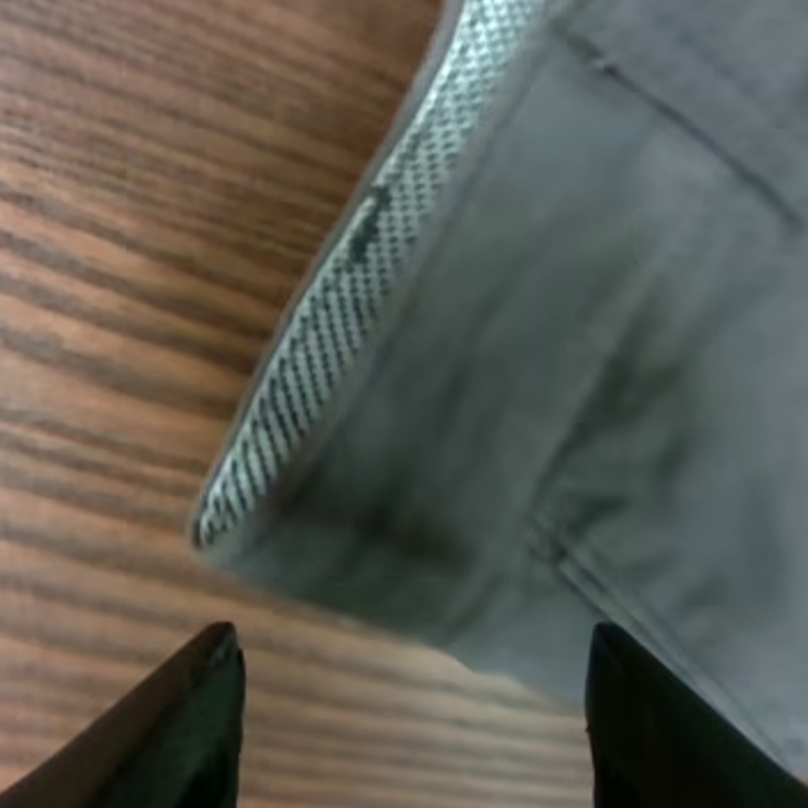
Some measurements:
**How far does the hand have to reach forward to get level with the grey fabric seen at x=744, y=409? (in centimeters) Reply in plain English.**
To be level with the grey fabric seen at x=744, y=409, the gripper must still advance 5 cm.

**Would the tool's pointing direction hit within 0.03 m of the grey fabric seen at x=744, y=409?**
No.

